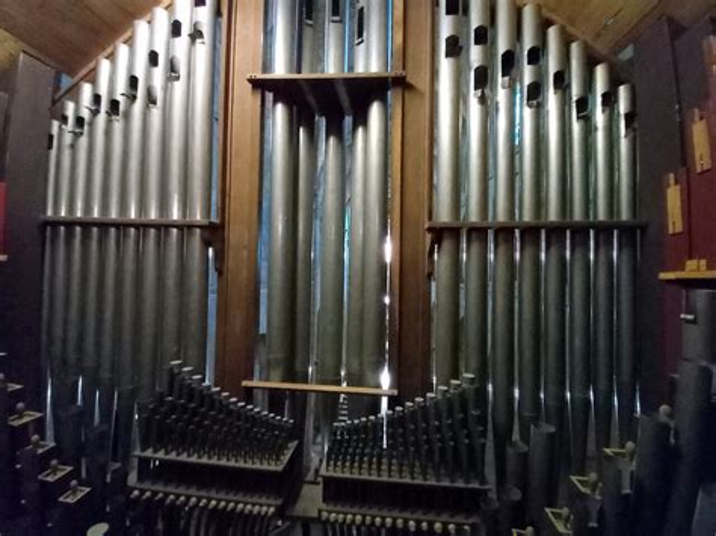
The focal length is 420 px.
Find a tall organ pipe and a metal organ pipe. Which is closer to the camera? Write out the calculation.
Tall organ pipe: at (132, 236), depth ≈ 258.5 cm
Metal organ pipe: at (553, 234), depth ≈ 232.8 cm
Depths: 232.8 < 258.5
Closer: metal organ pipe
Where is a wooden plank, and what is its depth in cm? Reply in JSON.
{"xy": [317, 388], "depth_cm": 239.2}
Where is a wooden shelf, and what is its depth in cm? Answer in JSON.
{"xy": [538, 225], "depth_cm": 229.5}
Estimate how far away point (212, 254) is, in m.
2.61
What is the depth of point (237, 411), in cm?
222.2
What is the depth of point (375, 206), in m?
2.47
